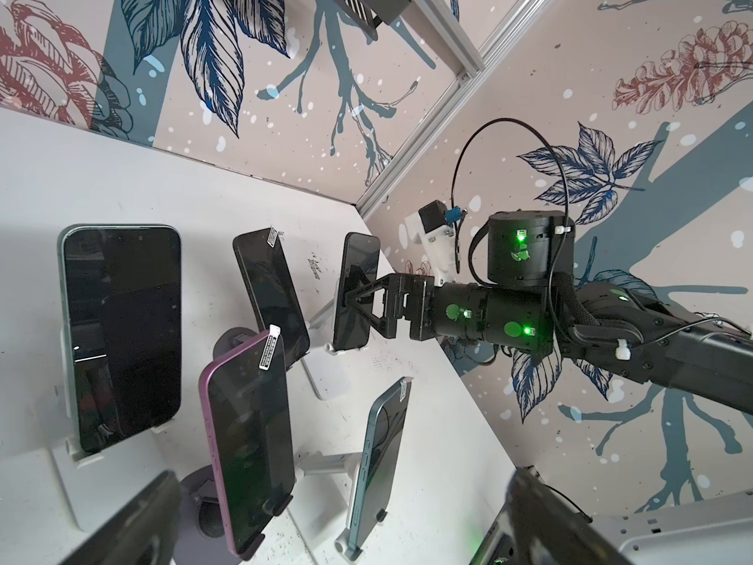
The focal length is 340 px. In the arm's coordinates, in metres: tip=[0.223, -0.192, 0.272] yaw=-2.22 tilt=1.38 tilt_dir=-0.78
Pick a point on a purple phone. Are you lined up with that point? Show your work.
Purple phone: pixel (248, 440)
Going straight down, the gripper lands: below the image
Error right in the image: about 0.025 m
Error up in the image: about 0.080 m
Image right, in the arm's axes = (cos(yaw), sin(yaw)) = (cos(-2.22), sin(-2.22)) = (-0.605, -0.797)
Image up, in the arm's axes = (-sin(yaw), cos(yaw)) = (0.797, -0.605)
Move = error right * image right + error up * image up = 0.025 * (-0.605, -0.797) + 0.080 * (0.797, -0.605) = (0.049, -0.068) m
Target = tip + move = (0.223, -0.192) + (0.049, -0.068) = (0.272, -0.260) m
Distance to move = sqrt(0.049^2 + (-0.068)^2) = 0.084 m
Lined up (within 0.02 m)? 0.084 >= 0.02, so no
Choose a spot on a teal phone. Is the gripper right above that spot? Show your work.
Teal phone: pixel (380, 455)
Going straight down, the gripper lands: below the image
Error right in the image: about 0.148 m
Error up in the image: about 0.104 m
Image right, in the arm's axes = (cos(yaw), sin(yaw)) = (cos(-2.22), sin(-2.22)) = (-0.605, -0.797)
Image up, in the arm's axes = (-sin(yaw), cos(yaw)) = (0.797, -0.605)
Move = error right * image right + error up * image up = 0.148 * (-0.605, -0.797) + 0.104 * (0.797, -0.605) = (-0.007, -0.181) m
Target = tip + move = (0.223, -0.192) + (-0.007, -0.181) = (0.216, -0.373) m
Distance to move = sqrt((-0.007)^2 + (-0.181)^2) = 0.181 m
Lined up (within 0.02 m)? 0.181 >= 0.02, so no
